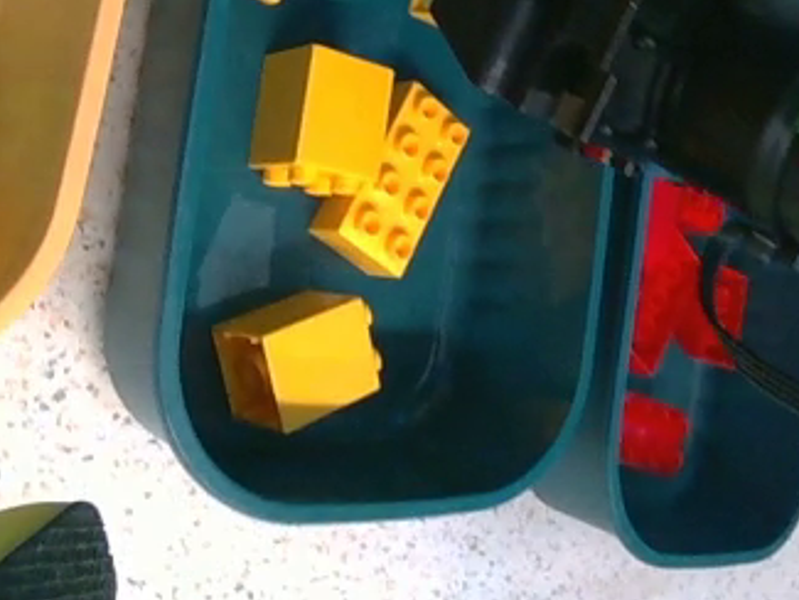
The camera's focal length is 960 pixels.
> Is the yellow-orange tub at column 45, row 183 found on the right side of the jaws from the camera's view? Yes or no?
No.
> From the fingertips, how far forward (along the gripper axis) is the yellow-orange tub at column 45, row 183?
0.127 metres.
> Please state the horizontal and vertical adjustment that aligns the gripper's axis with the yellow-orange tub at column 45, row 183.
0.105 metres to the left, then 0.022 metres down.
